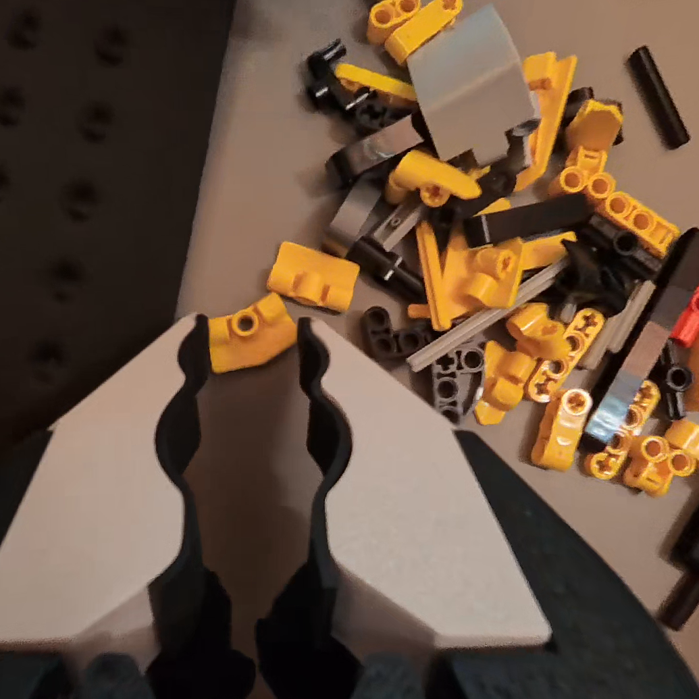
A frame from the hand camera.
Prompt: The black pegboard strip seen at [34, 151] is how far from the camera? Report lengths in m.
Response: 0.133 m

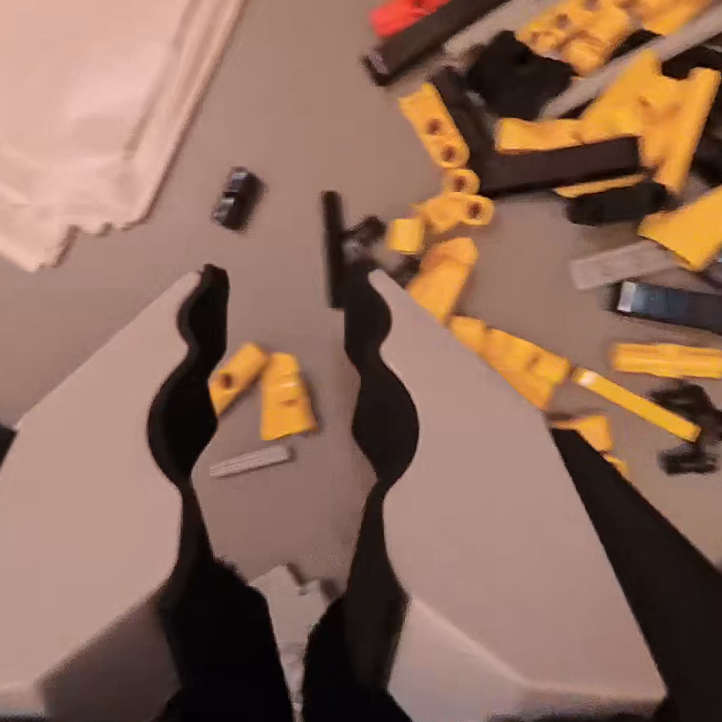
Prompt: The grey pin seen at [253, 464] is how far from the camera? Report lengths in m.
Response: 0.193 m

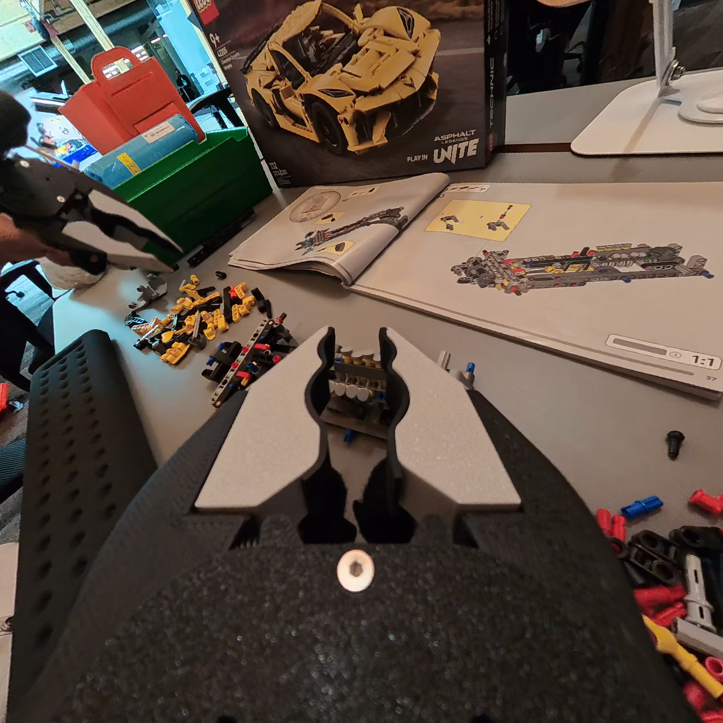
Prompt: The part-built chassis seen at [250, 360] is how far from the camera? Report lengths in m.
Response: 0.256 m

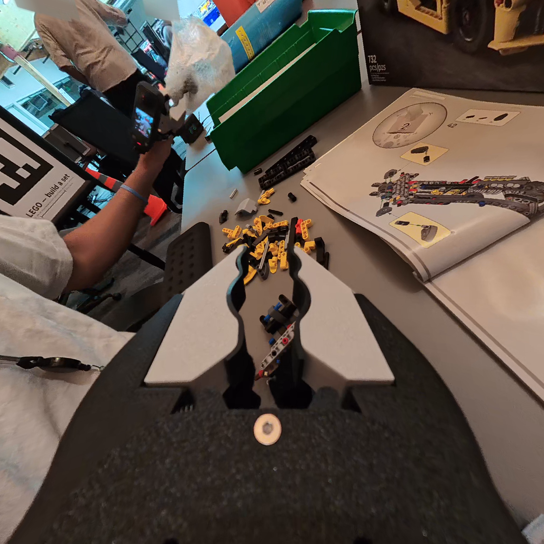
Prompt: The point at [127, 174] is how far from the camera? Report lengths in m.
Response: 2.415 m

